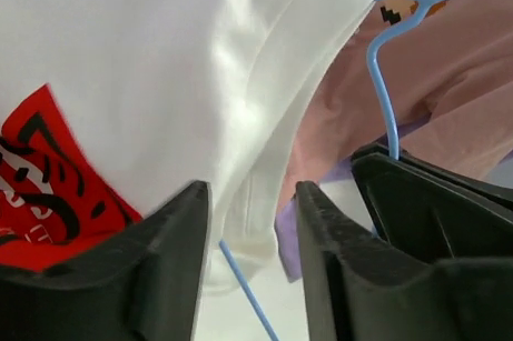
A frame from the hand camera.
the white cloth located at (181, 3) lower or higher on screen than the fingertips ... Higher.
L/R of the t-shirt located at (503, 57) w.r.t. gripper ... Right.
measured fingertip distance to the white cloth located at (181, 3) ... 0.081 m.
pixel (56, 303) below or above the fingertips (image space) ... Below.
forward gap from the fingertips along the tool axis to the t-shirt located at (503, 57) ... 0.259 m.
